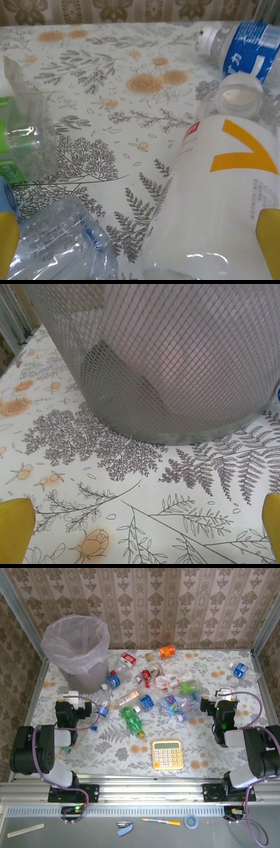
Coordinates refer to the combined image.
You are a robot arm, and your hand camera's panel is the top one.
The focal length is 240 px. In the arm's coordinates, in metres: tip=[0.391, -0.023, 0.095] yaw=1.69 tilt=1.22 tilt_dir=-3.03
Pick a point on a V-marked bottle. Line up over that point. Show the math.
V-marked bottle: pixel (226, 181)
Going straight down, the gripper lands at: (137, 252)
Offset right in the picture ≈ 0.046 m
Offset up in the picture ≈ 0.027 m
Picture right, in the arm's axes = (cos(yaw), sin(yaw)) = (cos(1.69), sin(1.69)) = (-0.119, 0.993)
Picture up, in the arm's axes = (-sin(yaw), cos(yaw)) = (-0.993, -0.119)
Move = offset right * picture right + offset up * picture up = 0.046 * (-0.119, 0.993) + 0.027 * (-0.993, -0.119) = (-0.032, 0.042) m
Goal = tip + move = (0.391, -0.023) + (-0.032, 0.042) = (0.359, 0.019) m
Length of the move = sqrt((-0.032)^2 + 0.042^2) = 0.053 m
Lined up already (within 0.02 m)? 0.053 >= 0.02, so no
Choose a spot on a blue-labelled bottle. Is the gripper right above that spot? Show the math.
Blue-labelled bottle: pixel (253, 42)
Going straight down, the gripper lands at: (137, 252)
Offset right in the picture ≈ 0.125 m
Offset up in the picture ≈ 0.196 m
Picture right, in the arm's axes = (cos(yaw), sin(yaw)) = (cos(1.69), sin(1.69)) = (-0.119, 0.993)
Picture up, in the arm's axes = (-sin(yaw), cos(yaw)) = (-0.993, -0.119)
Move = offset right * picture right + offset up * picture up = 0.125 * (-0.119, 0.993) + 0.196 * (-0.993, -0.119) = (-0.210, 0.101) m
Goal = tip + move = (0.391, -0.023) + (-0.210, 0.101) = (0.181, 0.078) m
Length of the move = sqrt((-0.210)^2 + 0.101^2) = 0.233 m
Lined up (within 0.02 m)? 0.233 >= 0.02, so no
